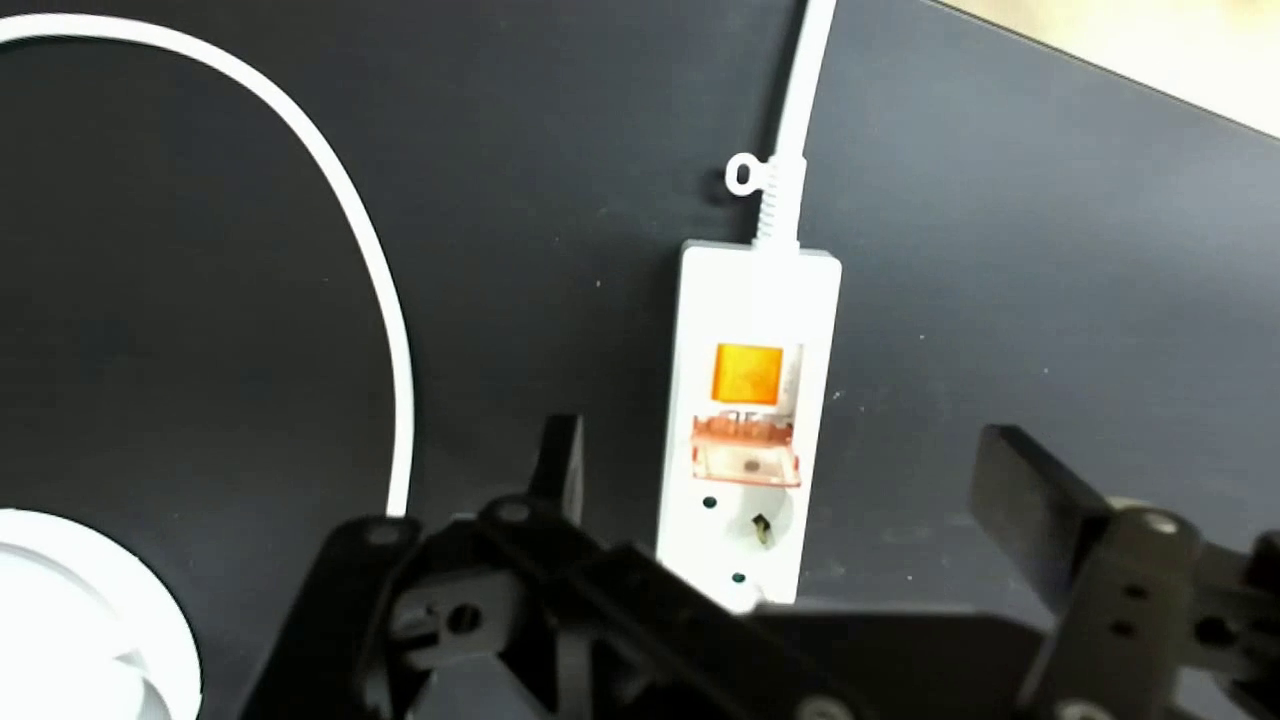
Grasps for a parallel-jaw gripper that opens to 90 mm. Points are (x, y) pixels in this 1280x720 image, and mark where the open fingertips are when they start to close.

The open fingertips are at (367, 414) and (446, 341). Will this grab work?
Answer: No

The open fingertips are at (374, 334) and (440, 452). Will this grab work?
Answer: No

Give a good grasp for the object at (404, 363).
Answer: [[351, 431], [462, 431]]

